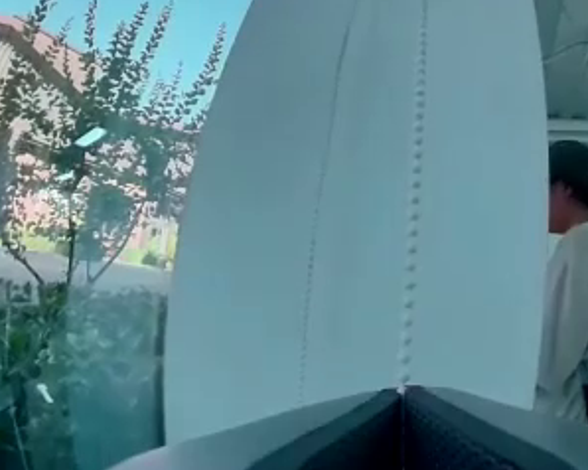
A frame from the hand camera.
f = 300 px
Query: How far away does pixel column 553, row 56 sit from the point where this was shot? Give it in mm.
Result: Approx. 1315 millimeters.
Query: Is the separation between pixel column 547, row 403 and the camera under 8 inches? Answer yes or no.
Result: No.
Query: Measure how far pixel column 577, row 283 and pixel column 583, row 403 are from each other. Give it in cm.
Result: Approx. 25.9 centimeters.
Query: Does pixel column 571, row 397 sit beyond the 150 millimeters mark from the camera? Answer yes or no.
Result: Yes.
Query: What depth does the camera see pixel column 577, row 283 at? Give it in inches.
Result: Approx. 14.8 inches.
